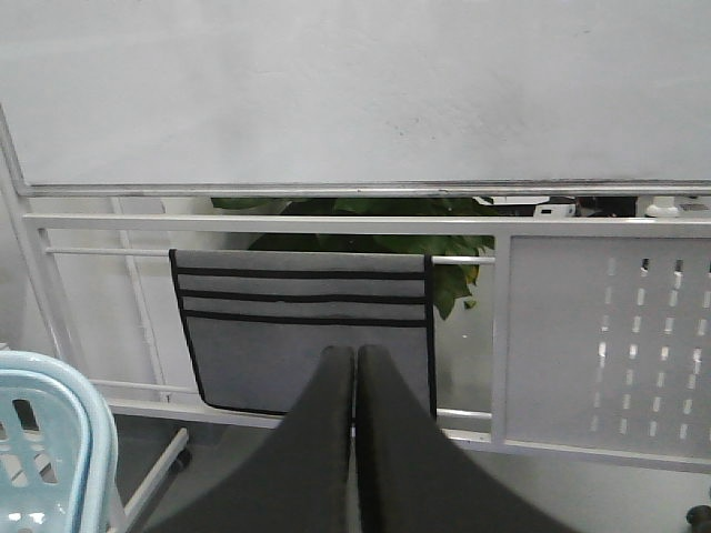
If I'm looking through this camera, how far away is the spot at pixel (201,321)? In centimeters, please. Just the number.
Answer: 87.7
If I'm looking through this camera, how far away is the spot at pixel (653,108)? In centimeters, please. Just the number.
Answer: 63.1
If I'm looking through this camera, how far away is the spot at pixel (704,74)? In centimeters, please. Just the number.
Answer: 60.8
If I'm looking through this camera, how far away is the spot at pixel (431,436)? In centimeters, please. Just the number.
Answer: 8.1
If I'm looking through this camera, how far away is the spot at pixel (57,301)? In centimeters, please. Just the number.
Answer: 95.2
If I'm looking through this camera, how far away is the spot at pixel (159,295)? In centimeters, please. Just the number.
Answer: 131.8
